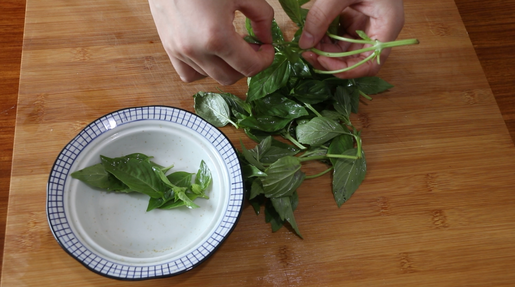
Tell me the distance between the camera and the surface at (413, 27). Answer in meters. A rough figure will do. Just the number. 0.61
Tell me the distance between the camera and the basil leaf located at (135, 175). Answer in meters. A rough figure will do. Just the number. 0.47
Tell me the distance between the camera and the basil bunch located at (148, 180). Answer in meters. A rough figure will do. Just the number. 0.47
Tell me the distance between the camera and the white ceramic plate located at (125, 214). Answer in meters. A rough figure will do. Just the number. 0.48
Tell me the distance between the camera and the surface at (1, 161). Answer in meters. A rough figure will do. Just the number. 0.61
